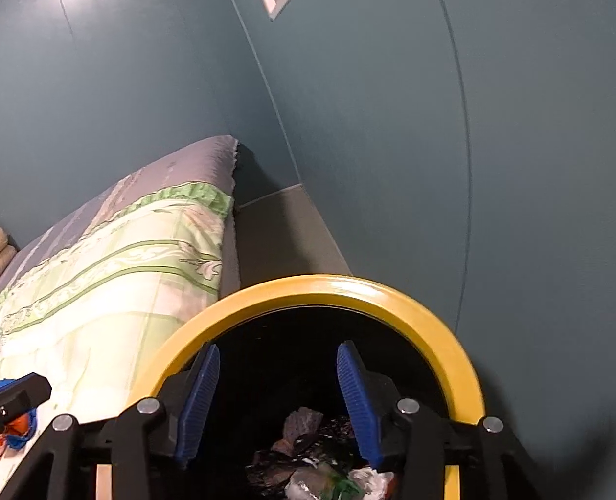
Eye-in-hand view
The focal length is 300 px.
Locate the bin with one point. If something is missing from the image, reply "unknown".
(422,327)

the depth at the surface at (100,133)?
Approx. 1.301 m.

Given 0.5 m, is the surface at (295,87) nearer the camera than that?
No.

How far is the crumpled trash at pixel (324,487) from me, looking through this camera? If something is missing from the image, reply "unknown".
Approx. 0.246 m.

